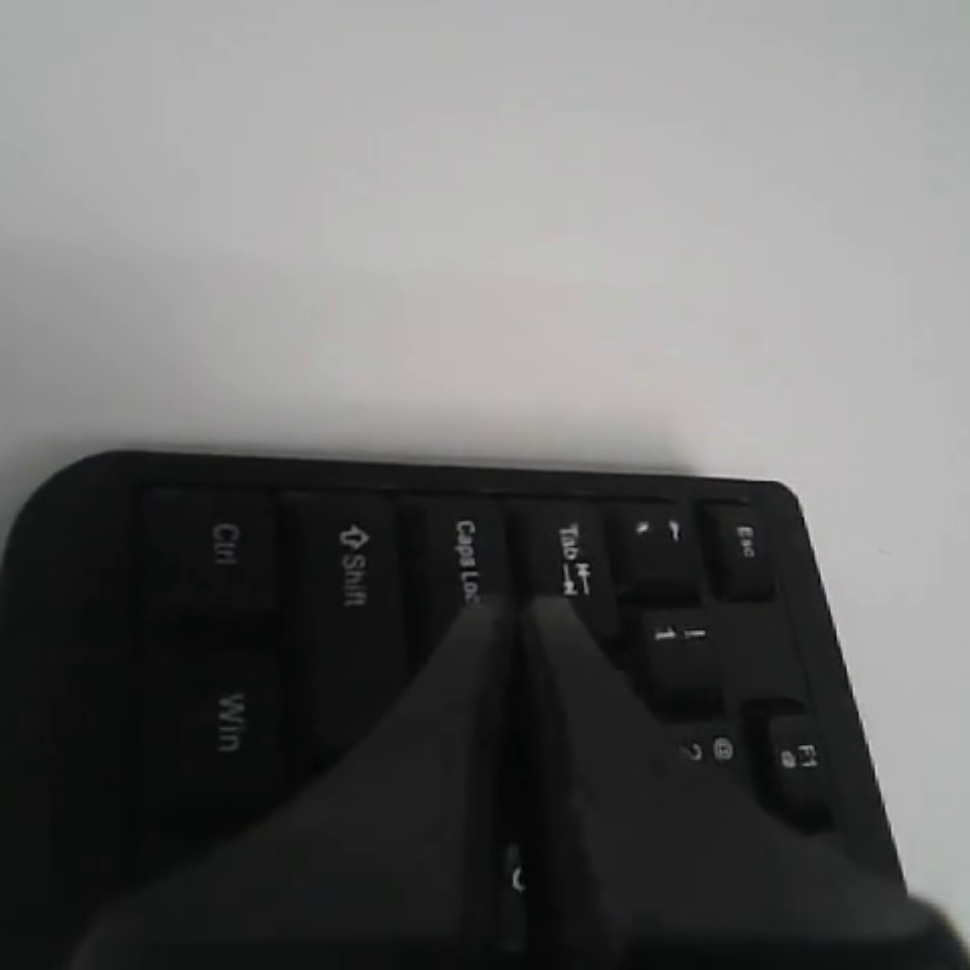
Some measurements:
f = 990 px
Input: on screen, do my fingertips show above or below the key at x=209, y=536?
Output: Below.
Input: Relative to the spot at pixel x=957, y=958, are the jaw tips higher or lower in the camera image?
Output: Higher.
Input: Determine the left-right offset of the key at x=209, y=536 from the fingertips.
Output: Left by 4.3 centimetres.
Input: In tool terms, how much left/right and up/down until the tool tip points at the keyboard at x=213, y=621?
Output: Left by 4.1 centimetres; up by 0.2 centimetres.
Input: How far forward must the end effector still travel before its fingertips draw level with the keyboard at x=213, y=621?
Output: Approximately 2.1 centimetres.
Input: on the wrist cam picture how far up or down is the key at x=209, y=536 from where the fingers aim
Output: Up by 1.1 centimetres.
